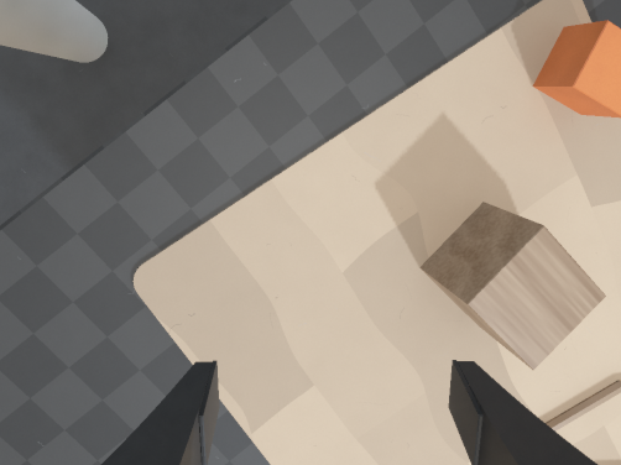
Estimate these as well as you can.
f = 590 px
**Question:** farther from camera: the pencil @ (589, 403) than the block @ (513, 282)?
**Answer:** Yes

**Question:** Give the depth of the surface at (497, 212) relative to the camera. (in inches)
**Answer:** 12.8 in

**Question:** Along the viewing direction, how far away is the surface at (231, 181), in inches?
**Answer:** 12.4 in

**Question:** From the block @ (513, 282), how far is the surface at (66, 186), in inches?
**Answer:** 9.1 in

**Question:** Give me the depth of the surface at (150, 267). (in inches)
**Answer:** 12.3 in

